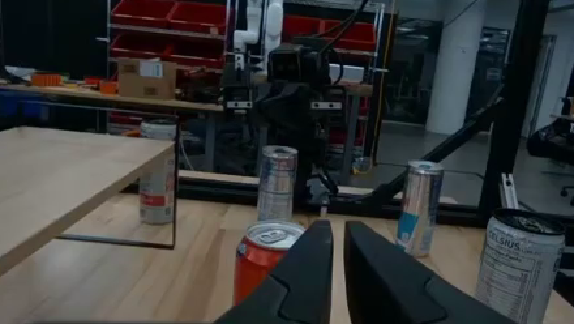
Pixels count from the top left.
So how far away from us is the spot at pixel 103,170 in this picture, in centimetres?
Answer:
I'd say 39.2 centimetres.
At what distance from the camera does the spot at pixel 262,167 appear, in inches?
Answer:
It's roughly 24.3 inches from the lens.
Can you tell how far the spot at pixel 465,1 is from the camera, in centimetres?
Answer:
Roughly 473.3 centimetres.
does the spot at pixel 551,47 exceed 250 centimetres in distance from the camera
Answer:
Yes
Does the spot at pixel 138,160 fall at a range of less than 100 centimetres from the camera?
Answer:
Yes
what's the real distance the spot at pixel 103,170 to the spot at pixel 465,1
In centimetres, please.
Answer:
Estimated: 519.5 centimetres.
